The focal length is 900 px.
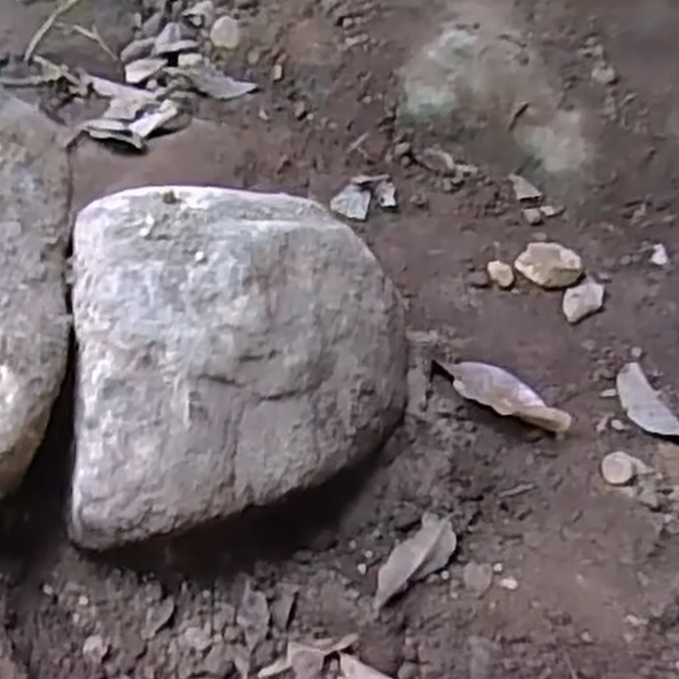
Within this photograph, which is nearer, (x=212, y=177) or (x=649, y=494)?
(x=649, y=494)

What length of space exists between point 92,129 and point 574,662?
0.57 metres

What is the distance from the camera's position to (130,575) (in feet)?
1.94

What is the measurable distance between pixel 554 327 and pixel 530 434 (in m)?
0.11

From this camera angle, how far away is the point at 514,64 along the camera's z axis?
2.705 ft

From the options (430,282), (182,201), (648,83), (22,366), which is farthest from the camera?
(648,83)

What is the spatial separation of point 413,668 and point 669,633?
0.16m

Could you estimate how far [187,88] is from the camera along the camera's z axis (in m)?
0.84

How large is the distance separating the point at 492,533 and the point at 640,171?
1.135ft

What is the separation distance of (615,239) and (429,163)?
6.59 inches

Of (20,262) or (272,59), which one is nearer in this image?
(20,262)

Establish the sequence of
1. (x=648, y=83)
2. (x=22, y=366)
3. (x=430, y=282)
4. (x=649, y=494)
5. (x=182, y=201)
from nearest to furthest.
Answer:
(x=22, y=366), (x=182, y=201), (x=649, y=494), (x=430, y=282), (x=648, y=83)

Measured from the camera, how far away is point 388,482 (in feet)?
2.09

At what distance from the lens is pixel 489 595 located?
0.60m

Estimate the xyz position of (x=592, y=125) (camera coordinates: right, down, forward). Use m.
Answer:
(0.207, -0.175, 0.806)

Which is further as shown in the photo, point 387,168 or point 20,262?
point 387,168

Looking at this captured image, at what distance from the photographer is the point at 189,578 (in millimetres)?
593

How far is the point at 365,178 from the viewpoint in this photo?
0.79 meters

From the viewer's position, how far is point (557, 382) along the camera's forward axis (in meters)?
0.70

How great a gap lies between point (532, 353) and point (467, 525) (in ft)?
0.47

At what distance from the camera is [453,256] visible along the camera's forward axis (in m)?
0.77

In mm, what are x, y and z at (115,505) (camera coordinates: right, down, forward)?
(-134, 99, 519)

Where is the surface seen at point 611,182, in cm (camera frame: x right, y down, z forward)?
(22.3, -12.7, 80.3)
